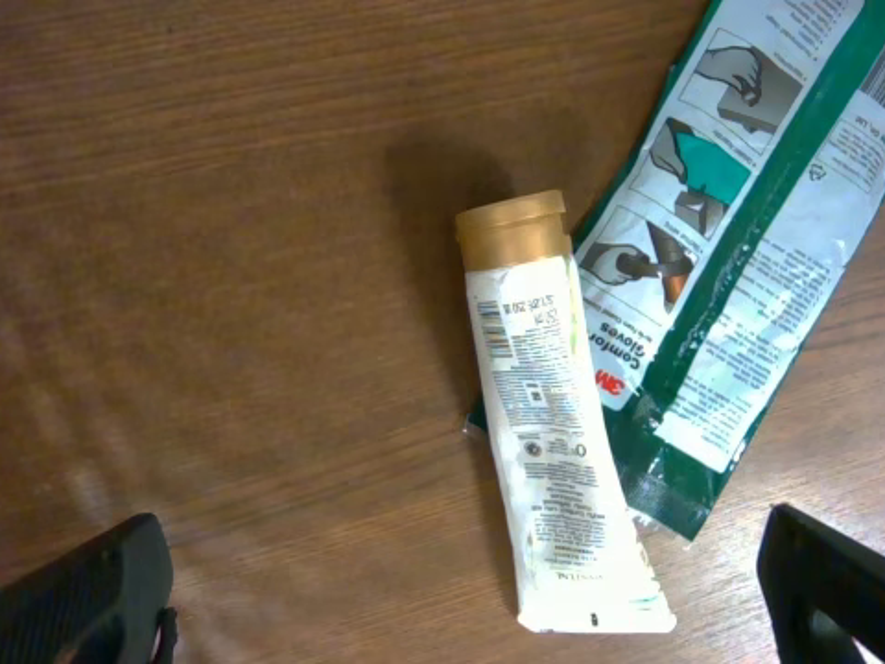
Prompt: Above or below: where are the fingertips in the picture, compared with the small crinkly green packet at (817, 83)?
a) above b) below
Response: b) below

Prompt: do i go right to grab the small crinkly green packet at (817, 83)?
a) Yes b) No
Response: a) Yes

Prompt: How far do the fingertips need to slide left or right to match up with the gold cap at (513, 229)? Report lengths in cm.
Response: right by 1.8 cm

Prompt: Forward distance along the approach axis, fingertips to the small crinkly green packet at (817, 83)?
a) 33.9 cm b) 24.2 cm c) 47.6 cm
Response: b) 24.2 cm

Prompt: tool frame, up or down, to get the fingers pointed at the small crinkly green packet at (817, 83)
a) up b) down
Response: a) up

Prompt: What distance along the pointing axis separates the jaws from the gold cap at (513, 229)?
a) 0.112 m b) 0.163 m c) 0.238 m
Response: b) 0.163 m

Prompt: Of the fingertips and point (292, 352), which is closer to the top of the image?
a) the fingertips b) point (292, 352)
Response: b) point (292, 352)

